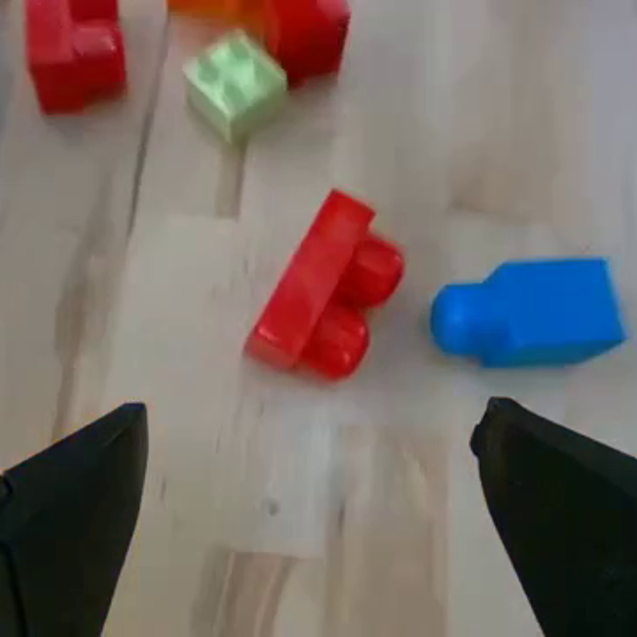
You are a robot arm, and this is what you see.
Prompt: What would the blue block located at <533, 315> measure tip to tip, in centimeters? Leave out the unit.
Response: 6.4

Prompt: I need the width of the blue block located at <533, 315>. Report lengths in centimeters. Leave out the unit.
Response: 3.7

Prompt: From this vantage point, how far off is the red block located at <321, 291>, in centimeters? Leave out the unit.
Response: 19.7

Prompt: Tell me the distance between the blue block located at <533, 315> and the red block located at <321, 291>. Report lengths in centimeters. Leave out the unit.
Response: 7.3

